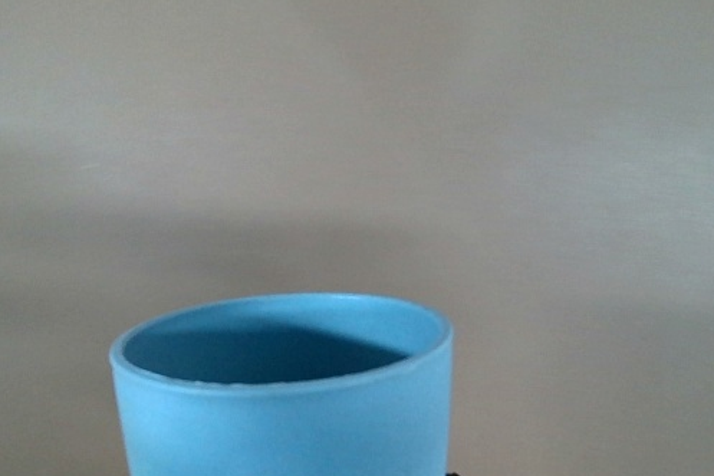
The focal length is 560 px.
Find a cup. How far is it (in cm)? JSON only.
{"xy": [283, 417], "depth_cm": 10.7}
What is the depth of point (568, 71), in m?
0.329
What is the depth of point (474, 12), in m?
0.335
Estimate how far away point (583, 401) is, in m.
0.353
